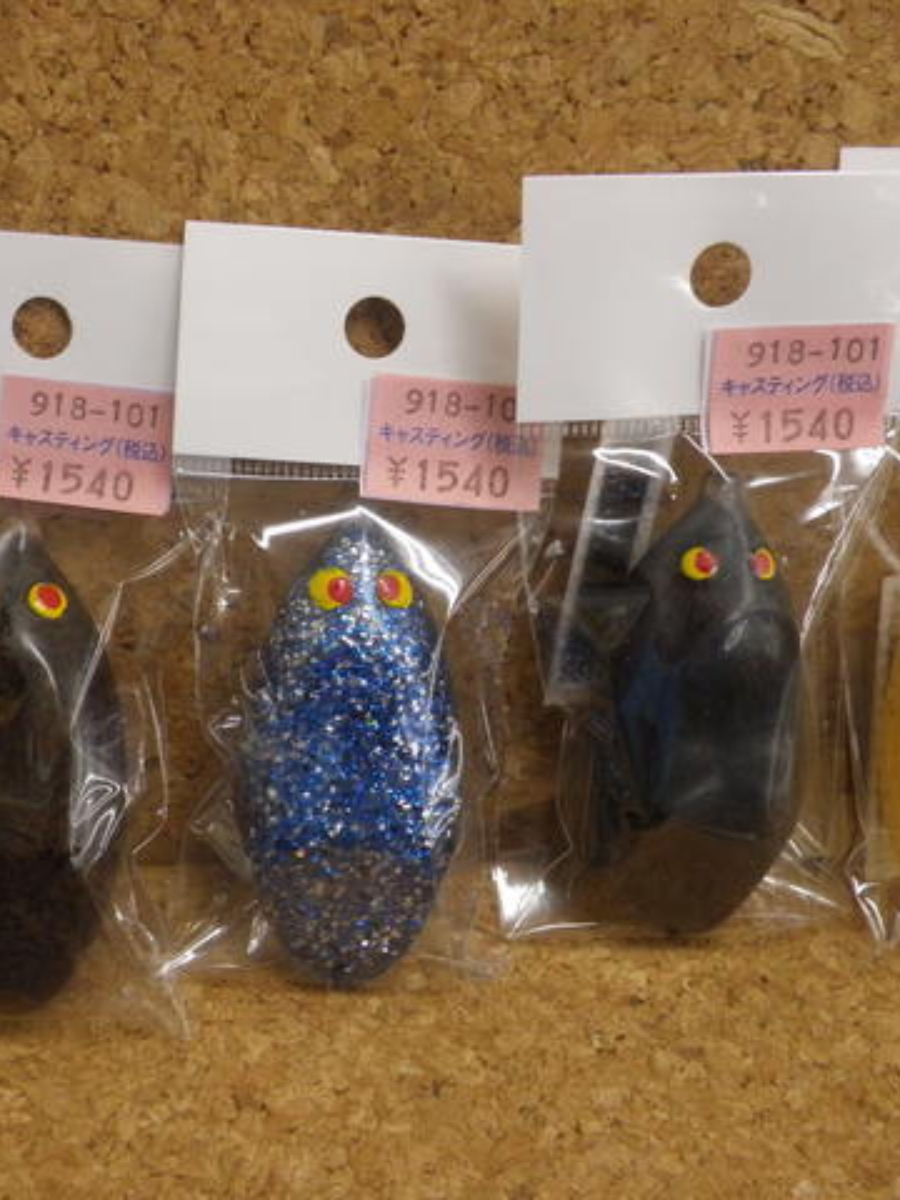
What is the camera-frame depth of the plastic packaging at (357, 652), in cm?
20.4
